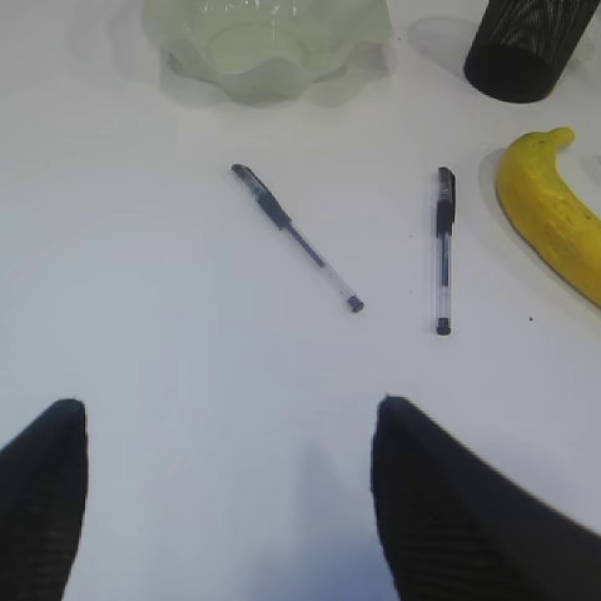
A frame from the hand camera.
Quick one, camera's view: which side of the banana @ (570, 237) is closer to the gripper, right or left? -> left
Which direction would be a mistaken instruction for sliding from the pen @ (263, 197) over to the banana @ (570, 237) in this image, right or left? -> left
